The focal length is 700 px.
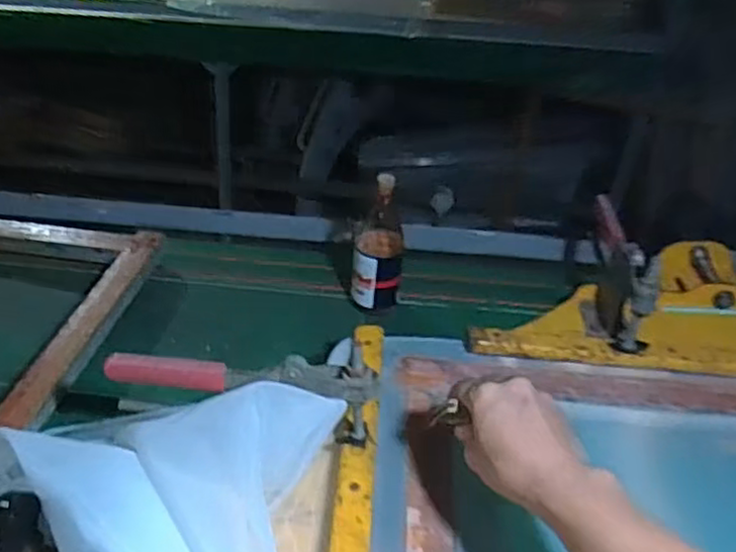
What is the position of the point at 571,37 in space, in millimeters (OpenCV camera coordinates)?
(588, -691, 2081)

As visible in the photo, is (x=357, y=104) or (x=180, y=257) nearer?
(x=180, y=257)

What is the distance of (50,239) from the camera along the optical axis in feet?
3.025

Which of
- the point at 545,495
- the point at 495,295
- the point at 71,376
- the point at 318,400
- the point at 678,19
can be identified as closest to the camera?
the point at 545,495

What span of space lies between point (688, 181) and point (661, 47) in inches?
14.85

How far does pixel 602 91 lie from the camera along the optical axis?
2.103m

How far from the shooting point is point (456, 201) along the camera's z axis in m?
2.369

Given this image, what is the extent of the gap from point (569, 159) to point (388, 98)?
2.031 feet

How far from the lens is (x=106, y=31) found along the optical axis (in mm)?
2234

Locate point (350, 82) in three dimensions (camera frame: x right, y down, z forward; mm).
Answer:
(-61, -654, 2376)

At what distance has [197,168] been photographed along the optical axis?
2.518m

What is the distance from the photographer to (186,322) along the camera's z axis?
2.884 feet

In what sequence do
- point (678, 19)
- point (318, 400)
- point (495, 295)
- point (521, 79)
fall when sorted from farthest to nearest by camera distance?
point (521, 79)
point (678, 19)
point (495, 295)
point (318, 400)

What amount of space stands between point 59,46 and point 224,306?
5.696ft

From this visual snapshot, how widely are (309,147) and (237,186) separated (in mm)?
287

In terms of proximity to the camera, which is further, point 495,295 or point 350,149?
point 350,149

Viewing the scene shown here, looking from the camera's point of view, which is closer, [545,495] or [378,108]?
[545,495]

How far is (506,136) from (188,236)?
1.479m

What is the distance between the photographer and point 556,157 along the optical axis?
7.265 ft

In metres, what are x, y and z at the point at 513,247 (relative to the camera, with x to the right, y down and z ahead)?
(0.208, -0.042, 1.027)

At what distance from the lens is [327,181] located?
8.056 feet

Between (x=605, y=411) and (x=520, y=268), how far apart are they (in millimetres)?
354

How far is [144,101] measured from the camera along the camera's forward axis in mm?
2384
